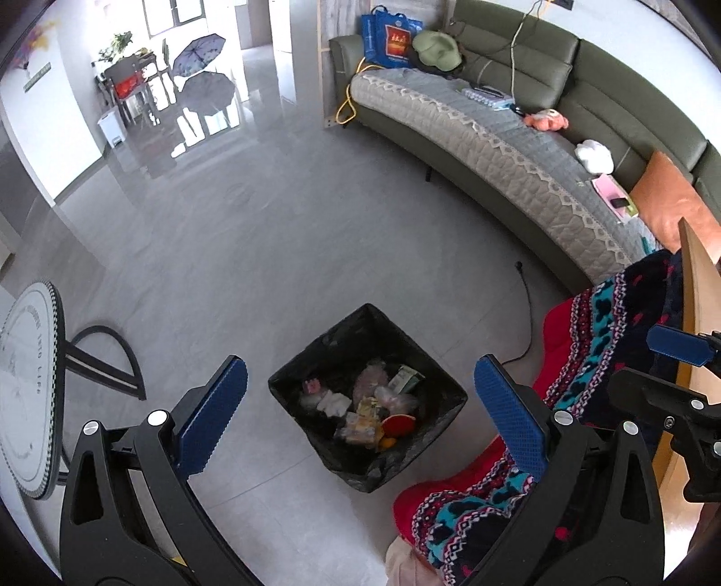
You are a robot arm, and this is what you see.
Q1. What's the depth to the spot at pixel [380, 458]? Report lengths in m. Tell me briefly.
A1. The depth is 0.531 m.

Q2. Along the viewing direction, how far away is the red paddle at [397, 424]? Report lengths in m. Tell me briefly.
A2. Looks like 0.681 m.

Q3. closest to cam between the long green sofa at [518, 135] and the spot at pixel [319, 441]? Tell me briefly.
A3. It's the spot at pixel [319, 441].

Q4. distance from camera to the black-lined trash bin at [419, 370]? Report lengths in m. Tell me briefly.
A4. Maybe 0.677 m.

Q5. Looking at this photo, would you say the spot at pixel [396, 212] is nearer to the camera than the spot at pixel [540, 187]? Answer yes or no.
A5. No

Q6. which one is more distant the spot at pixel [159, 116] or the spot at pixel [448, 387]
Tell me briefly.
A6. The spot at pixel [159, 116] is farther.

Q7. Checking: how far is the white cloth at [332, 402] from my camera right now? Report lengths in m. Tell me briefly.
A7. I'd say 0.708 m.

